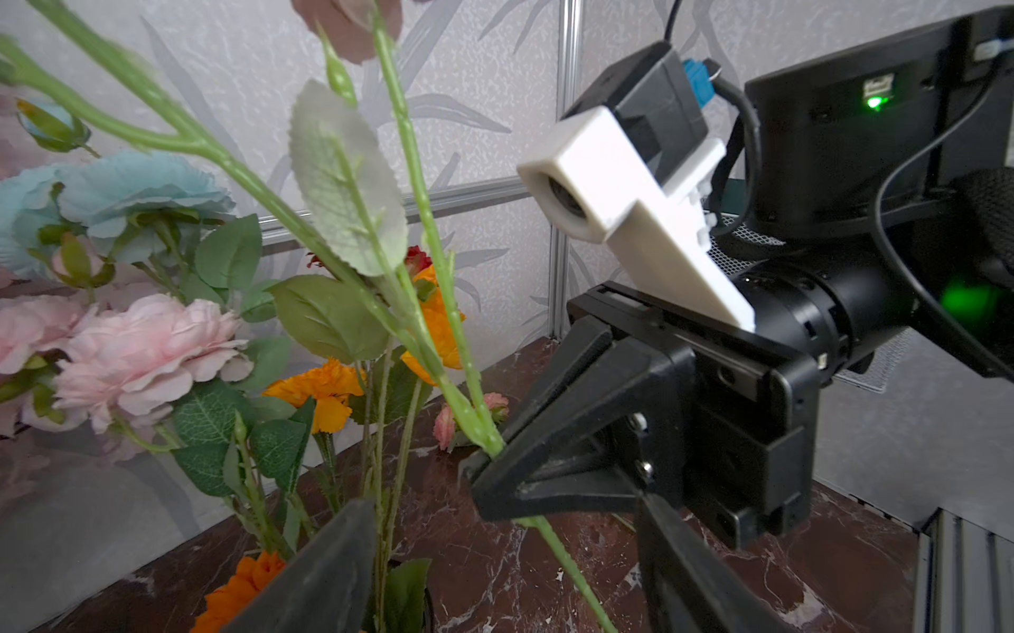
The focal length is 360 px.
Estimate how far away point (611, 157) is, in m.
0.096
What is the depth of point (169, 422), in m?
0.198
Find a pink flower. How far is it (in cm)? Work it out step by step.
Pixel: (142, 352)
Edges: (128, 308), (165, 415)
Size in pixels = √((165 - 128)² + (415 - 308)²) = 113 px
True size ≈ 5.4 cm
Depth = focal length · true size / size in pixels = 360 · 5.4 / 113 = 17.2 cm
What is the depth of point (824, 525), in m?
0.512
